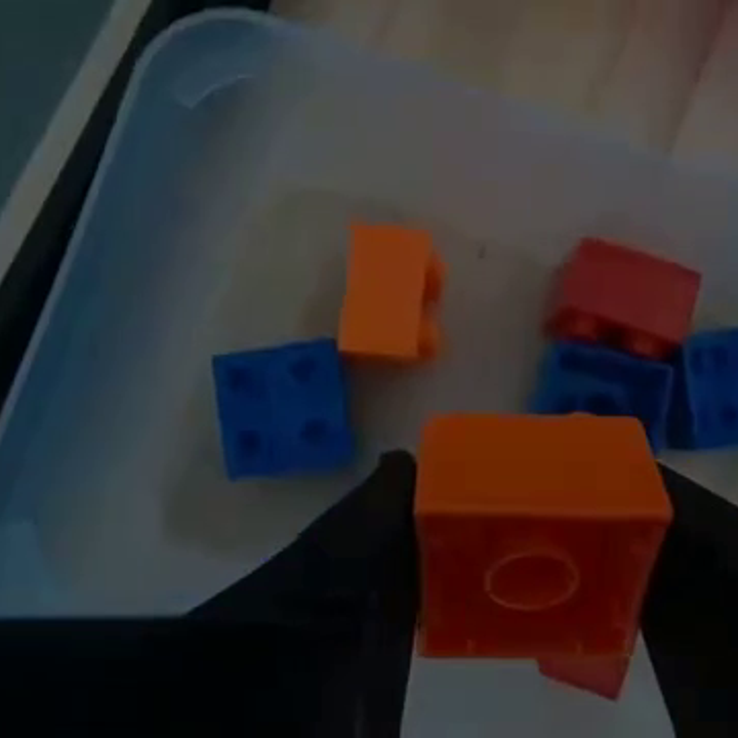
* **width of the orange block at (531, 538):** 2.9 cm
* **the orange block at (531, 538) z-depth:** 8.0 cm
